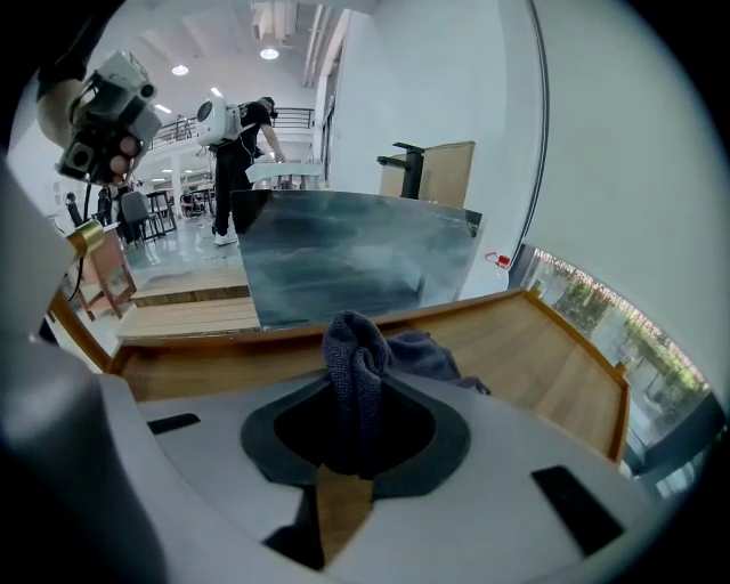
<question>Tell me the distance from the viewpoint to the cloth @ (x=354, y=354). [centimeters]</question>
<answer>8.7 centimeters</answer>
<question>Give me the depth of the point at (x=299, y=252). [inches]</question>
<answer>10.7 inches</answer>
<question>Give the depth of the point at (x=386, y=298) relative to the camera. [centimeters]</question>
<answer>38.3 centimeters</answer>
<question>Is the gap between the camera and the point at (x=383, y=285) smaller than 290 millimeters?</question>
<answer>no</answer>
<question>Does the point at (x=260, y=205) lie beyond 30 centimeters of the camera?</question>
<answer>no</answer>
